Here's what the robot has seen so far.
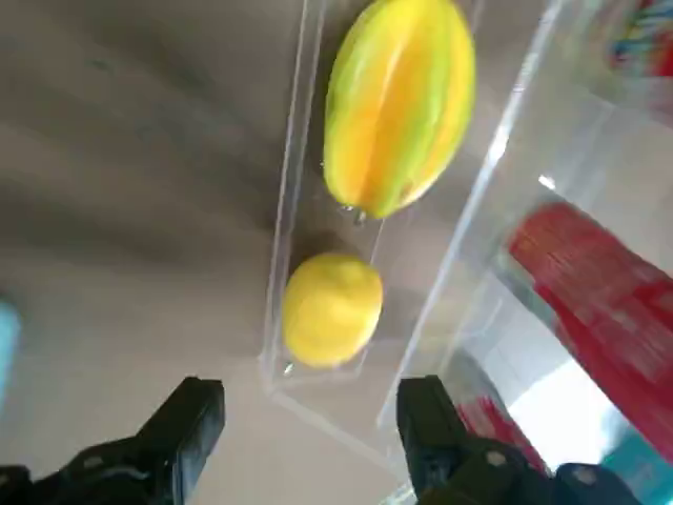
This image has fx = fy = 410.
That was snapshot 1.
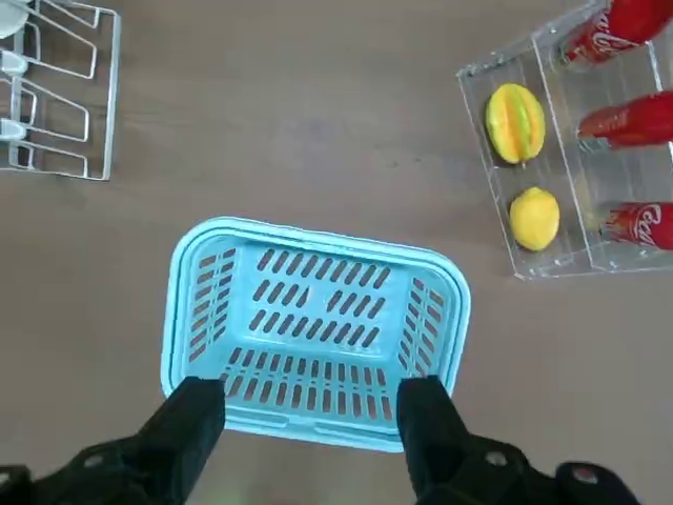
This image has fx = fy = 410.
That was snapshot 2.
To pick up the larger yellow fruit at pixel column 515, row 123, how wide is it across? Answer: 71 millimeters
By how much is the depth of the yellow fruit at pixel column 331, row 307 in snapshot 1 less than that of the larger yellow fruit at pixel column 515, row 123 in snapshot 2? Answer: 276 millimeters
